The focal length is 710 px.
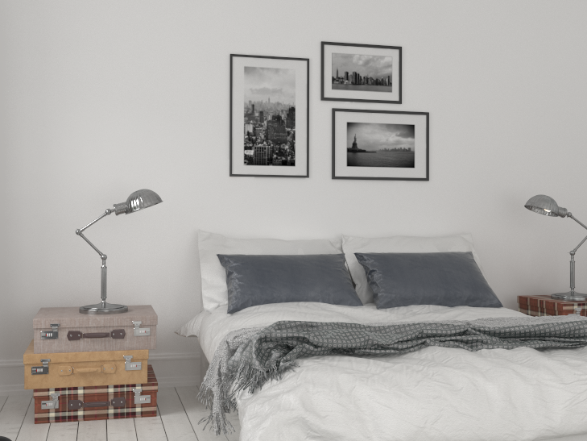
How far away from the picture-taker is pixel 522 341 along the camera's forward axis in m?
3.19

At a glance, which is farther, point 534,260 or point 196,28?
point 534,260

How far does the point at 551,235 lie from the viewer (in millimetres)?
5355

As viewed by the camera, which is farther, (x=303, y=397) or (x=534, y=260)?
(x=534, y=260)

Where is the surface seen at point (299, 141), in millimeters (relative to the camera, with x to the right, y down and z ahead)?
(43, -536, 4841)

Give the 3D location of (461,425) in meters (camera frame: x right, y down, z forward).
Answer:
(0.59, 0.72, 2.54)

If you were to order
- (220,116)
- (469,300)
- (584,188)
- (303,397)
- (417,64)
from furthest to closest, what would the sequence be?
(584,188)
(417,64)
(220,116)
(469,300)
(303,397)

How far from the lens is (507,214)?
526 centimetres

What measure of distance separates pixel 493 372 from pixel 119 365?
2.04m

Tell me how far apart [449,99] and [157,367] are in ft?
9.02

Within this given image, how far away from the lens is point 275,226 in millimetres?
4803

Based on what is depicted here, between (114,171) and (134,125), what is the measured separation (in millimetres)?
322

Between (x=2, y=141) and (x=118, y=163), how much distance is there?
712 mm

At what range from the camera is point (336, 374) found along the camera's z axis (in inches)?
102

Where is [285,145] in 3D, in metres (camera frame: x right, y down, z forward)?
(-0.05, -0.51, 4.81)

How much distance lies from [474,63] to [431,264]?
1.65 m

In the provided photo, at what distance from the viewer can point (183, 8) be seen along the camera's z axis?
4.64 meters

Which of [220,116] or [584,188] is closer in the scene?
[220,116]

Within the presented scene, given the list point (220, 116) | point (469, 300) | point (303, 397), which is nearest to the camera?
point (303, 397)

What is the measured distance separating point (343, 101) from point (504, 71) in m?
1.28

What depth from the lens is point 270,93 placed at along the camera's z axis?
4.79m

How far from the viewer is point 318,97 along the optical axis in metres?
4.88

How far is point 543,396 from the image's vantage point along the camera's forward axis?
2.69 m
